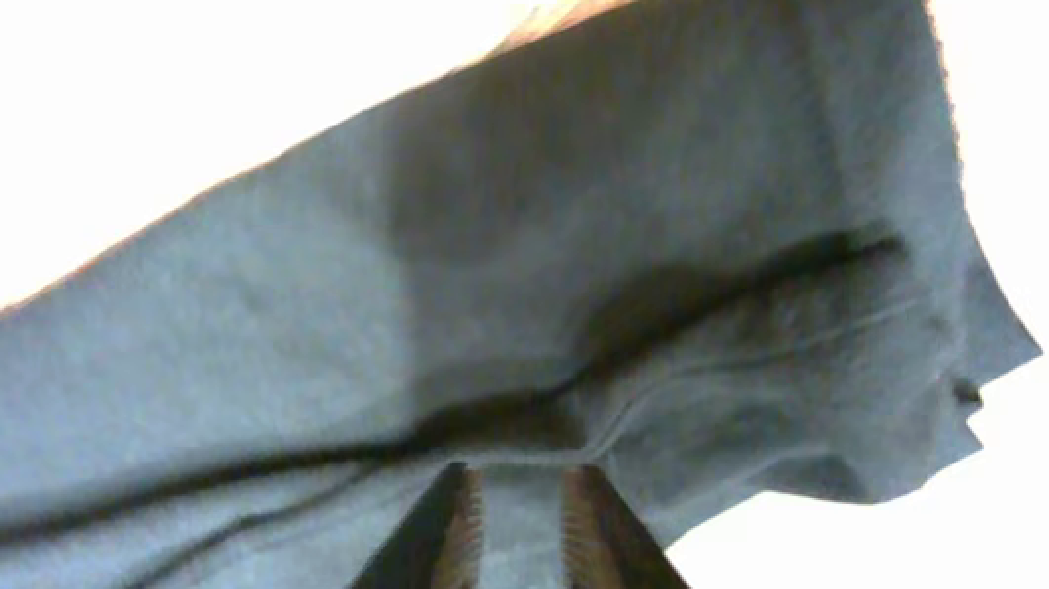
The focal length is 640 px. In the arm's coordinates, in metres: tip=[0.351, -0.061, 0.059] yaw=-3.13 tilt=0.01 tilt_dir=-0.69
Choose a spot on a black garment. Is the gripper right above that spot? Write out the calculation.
Black garment: at (615, 261)
Going straight down, the gripper lands at: (523, 302)
Offset right in the picture ~ 0.021 m
Offset up in the picture ~ 0.011 m
Picture right, in the arm's axes = (cos(yaw), sin(yaw)) = (cos(-3.13), sin(-3.13)) = (-1.000, -0.012)
Picture up, in the arm's axes = (-sin(yaw), cos(yaw)) = (0.012, -1.000)
Move = offset right * picture right + offset up * picture up = 0.021 * (-1.000, -0.012) + 0.011 * (0.012, -1.000) = (-0.021, -0.011) m
Goal = tip + move = (0.351, -0.061) + (-0.021, -0.011) = (0.330, -0.072) m
Distance to move = sqrt((-0.021)**2 + (-0.011)**2) = 0.024 m
Lined up (within 0.02 m)? 0.024 >= 0.02, so no
